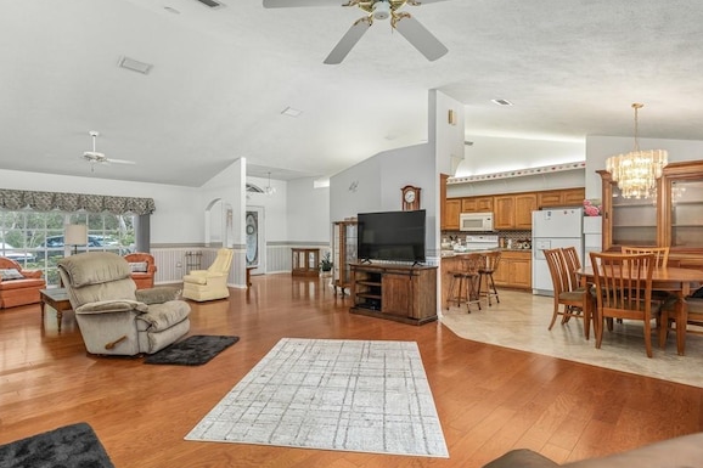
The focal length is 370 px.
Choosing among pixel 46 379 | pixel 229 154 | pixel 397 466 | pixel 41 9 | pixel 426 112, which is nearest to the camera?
pixel 397 466

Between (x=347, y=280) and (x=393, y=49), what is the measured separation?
14.3ft

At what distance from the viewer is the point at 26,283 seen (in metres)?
6.19

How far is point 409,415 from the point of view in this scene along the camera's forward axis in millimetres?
2424

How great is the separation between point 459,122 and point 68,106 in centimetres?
553

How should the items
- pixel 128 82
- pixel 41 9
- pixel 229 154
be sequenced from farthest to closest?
1. pixel 229 154
2. pixel 128 82
3. pixel 41 9

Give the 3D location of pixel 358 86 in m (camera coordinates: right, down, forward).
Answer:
(0.10, -2.11, 5.40)

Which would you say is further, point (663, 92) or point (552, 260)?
point (552, 260)

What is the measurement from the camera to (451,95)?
16.9ft

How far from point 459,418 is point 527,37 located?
2.98 metres

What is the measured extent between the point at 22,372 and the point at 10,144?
4.69 metres

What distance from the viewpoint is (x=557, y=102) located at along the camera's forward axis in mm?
4561

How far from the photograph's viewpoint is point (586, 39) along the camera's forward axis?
9.71 ft

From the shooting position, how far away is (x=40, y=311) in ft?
18.6

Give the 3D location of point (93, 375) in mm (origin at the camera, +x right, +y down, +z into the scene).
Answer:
(-2228, 1218, 3166)

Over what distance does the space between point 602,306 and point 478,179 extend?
16.5 ft

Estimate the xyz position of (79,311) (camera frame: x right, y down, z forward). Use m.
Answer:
(-2.63, 0.75, 3.57)

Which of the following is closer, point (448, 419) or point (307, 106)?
point (448, 419)

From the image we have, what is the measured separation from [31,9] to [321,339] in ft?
14.4

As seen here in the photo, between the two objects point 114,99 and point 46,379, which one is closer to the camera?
point 46,379

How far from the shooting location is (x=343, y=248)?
7.32 meters

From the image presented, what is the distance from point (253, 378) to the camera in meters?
3.05

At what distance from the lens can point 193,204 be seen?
974 centimetres
